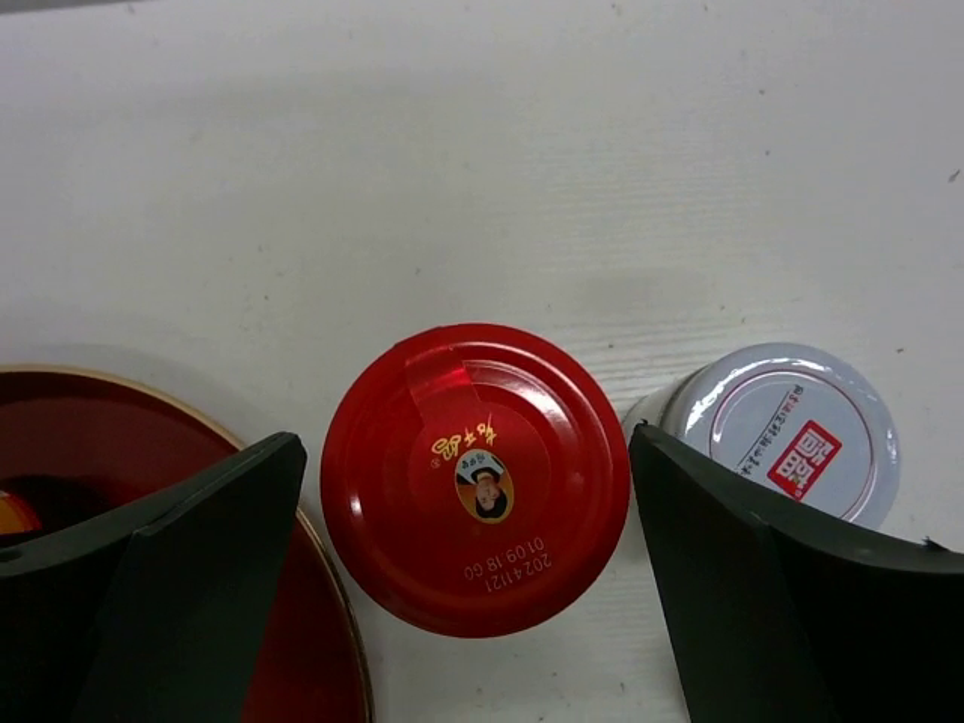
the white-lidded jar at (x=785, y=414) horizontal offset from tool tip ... right: 88 mm
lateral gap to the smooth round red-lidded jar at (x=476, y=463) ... right: 3 mm
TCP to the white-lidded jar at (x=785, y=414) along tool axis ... 12 mm
